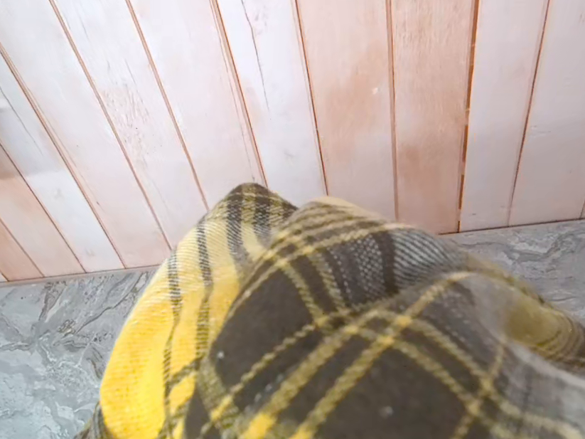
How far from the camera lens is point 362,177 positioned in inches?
20.64

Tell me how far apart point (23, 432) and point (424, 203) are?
19.49 inches

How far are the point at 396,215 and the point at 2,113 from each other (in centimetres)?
44.3

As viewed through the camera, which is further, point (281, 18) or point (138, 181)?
point (138, 181)

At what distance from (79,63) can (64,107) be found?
54 mm

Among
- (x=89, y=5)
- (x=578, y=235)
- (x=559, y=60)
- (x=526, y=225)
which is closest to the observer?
(x=89, y=5)

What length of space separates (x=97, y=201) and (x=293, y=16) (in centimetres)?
30.6

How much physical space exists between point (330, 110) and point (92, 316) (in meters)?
0.36

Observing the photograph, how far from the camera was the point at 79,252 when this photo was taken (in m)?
0.61

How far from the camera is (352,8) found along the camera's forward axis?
0.42 meters

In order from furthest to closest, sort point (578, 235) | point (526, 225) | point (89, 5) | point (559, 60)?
point (526, 225) > point (578, 235) > point (559, 60) > point (89, 5)

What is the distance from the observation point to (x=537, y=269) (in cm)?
49.6

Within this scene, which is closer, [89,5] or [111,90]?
[89,5]

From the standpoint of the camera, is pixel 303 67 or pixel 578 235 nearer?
pixel 303 67

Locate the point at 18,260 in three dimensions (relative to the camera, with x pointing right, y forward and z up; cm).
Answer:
(-39.2, 63.0, -5.4)

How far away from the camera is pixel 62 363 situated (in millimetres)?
522

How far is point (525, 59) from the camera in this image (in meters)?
0.44

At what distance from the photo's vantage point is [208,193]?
54.4 cm

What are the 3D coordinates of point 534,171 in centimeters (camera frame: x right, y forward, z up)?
(23.6, 51.5, 4.2)

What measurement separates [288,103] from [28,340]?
1.364 ft

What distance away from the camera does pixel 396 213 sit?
0.55 metres

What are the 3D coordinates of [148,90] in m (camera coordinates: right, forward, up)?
(-0.146, 0.467, 0.118)

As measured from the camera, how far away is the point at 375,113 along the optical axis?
0.48 m
